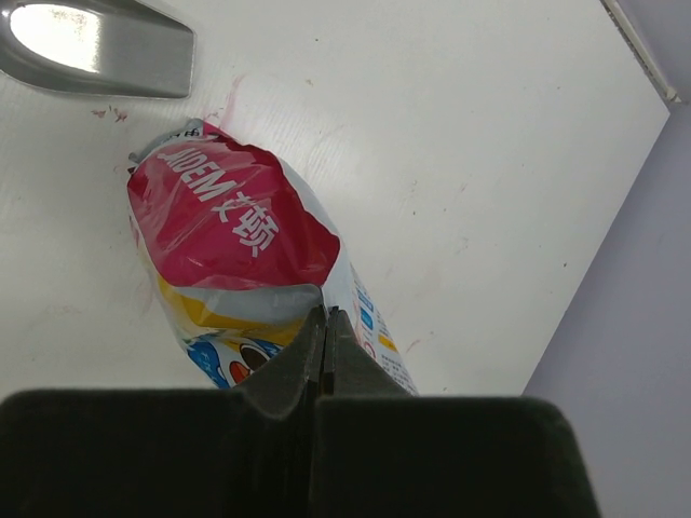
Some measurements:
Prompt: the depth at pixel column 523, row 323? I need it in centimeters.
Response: Estimated at 74.4cm.

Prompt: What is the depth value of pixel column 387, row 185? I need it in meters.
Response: The camera is 0.502m from pixel column 387, row 185.

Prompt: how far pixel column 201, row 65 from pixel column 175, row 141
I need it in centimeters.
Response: Just about 7.9cm.

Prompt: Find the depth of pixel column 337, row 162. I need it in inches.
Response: Approximately 18.1in.

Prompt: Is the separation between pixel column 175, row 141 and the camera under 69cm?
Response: yes

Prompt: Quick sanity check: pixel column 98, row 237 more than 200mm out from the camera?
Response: yes

